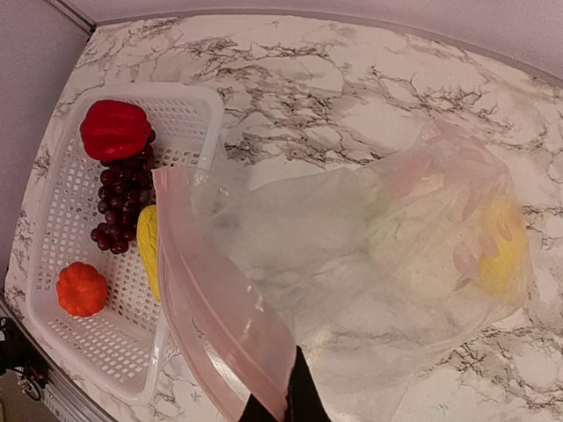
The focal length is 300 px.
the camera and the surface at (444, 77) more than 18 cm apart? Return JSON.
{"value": true}
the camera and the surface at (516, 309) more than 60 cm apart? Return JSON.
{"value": false}
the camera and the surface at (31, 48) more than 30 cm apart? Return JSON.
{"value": true}
